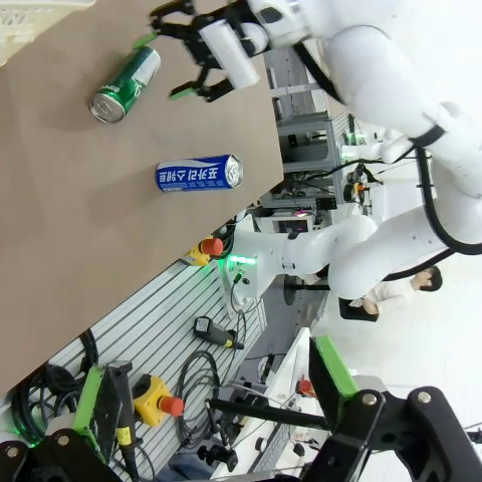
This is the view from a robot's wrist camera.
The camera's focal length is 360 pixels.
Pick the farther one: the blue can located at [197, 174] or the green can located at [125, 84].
I'd go with the blue can.
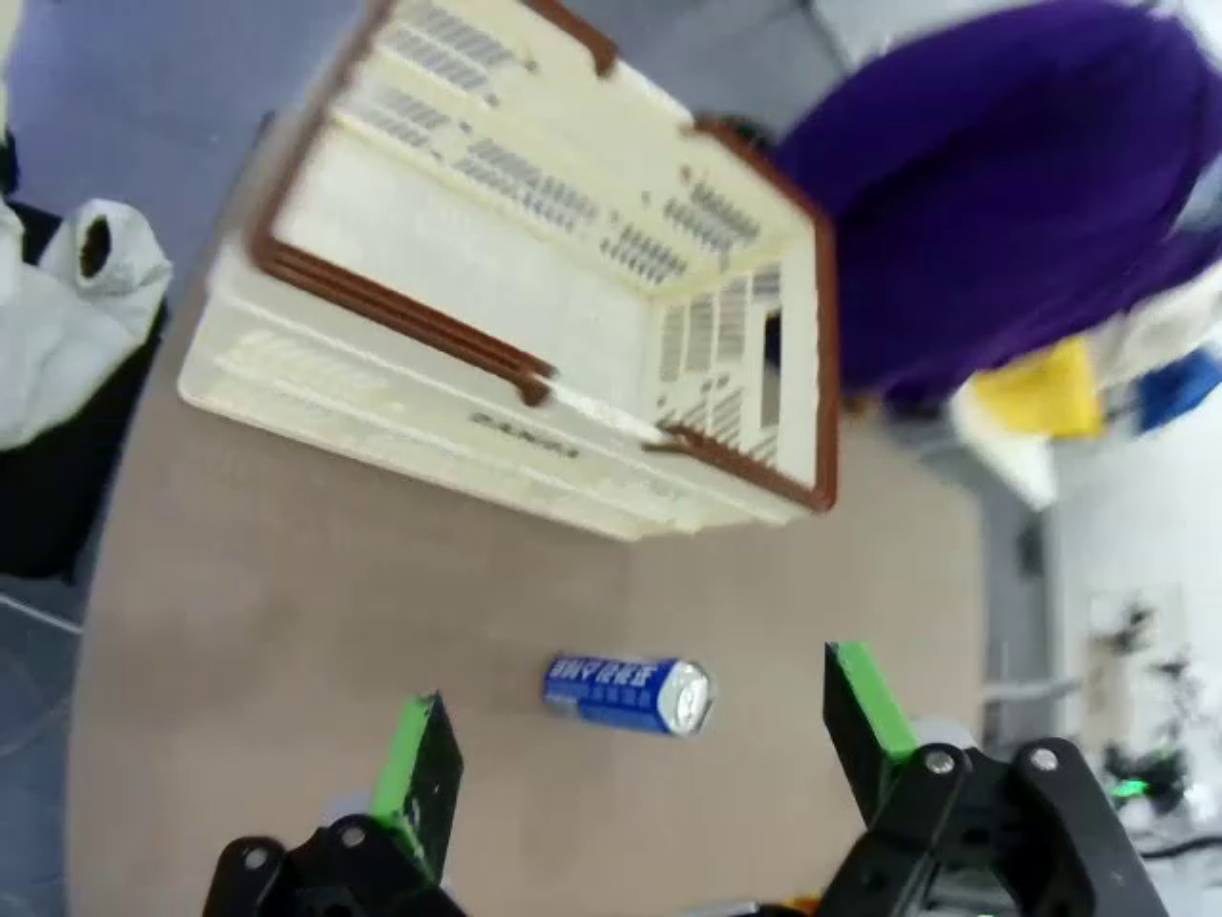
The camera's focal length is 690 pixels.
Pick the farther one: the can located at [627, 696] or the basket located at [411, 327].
I'd go with the can.
